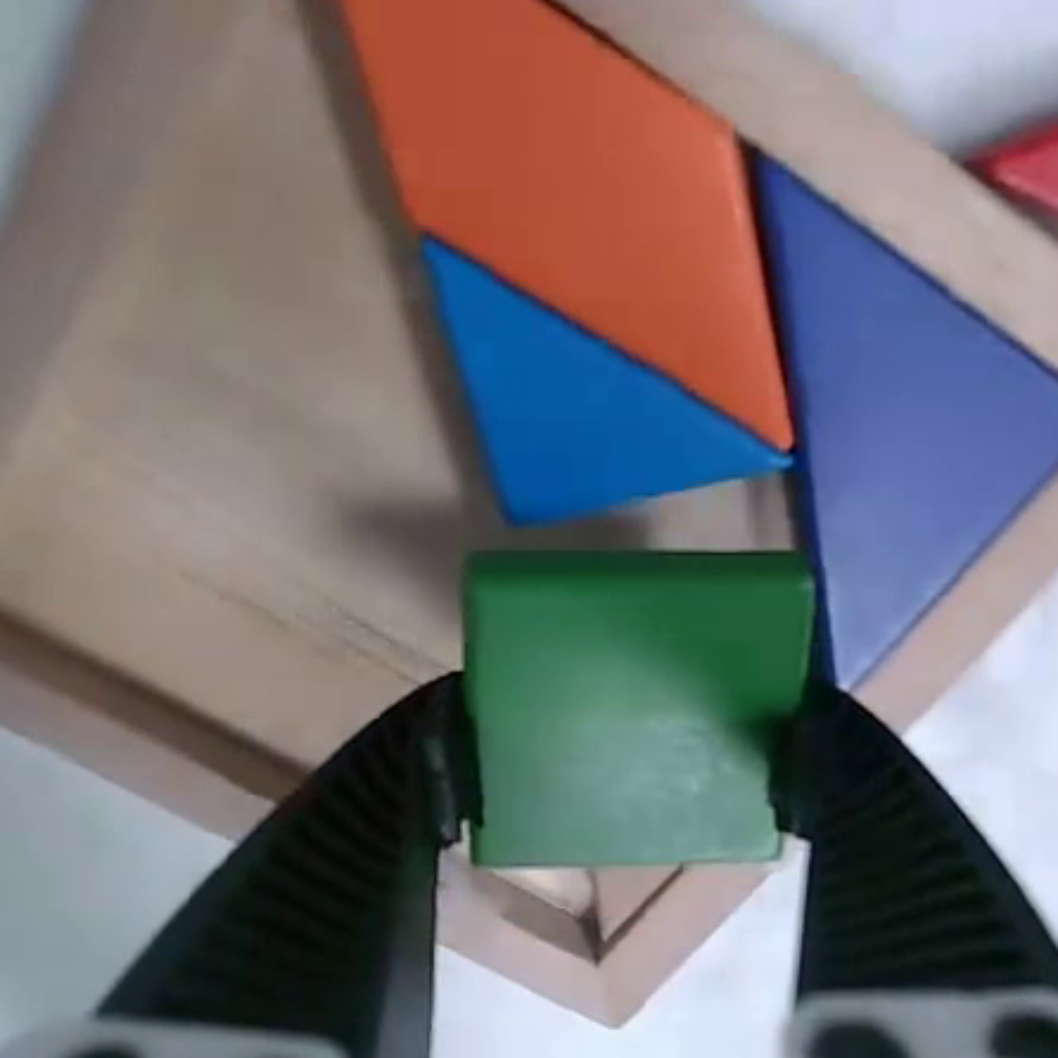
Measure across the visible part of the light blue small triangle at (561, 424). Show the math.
Physical size ~ 2.3 cm
Endpoints: (507, 516), (608, 347)
Apparent size = sqrt((608 - 507)**2 + (516 - 347)**2) = 197 px
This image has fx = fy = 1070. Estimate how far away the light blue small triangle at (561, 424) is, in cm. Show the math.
Distance = focal length * physical size / apparent size = 1070 * 2.3 / 197 = 12.5 cm
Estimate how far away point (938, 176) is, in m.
0.110
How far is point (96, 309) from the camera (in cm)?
12.5
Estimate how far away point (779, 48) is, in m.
0.105
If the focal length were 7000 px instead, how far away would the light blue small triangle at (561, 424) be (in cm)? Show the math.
Distance = focal length * physical size / apparent size = 7000 * 2.3 / 197 = 81.7 cm
